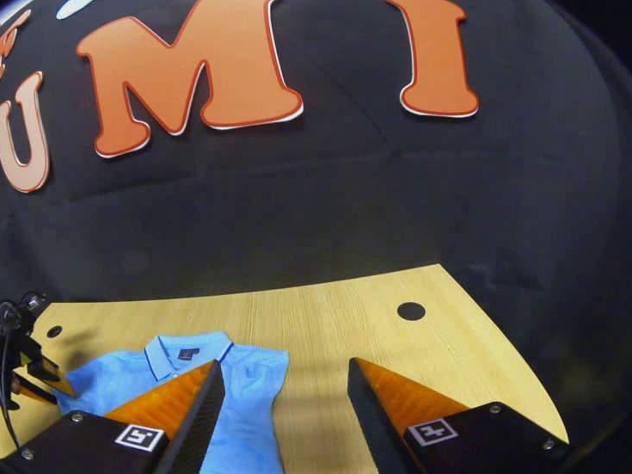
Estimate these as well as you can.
Q1. please estimate depth for the spot at pixel <410, 126>
In cm, please.
A1. 40.1

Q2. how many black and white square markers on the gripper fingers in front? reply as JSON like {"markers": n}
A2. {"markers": 2}

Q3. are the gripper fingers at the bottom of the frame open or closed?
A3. open

Q4. Depth reading at the black cloth wall @ <276, 197>? In cm, please.
A4. 44.9

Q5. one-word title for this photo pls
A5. Shirt

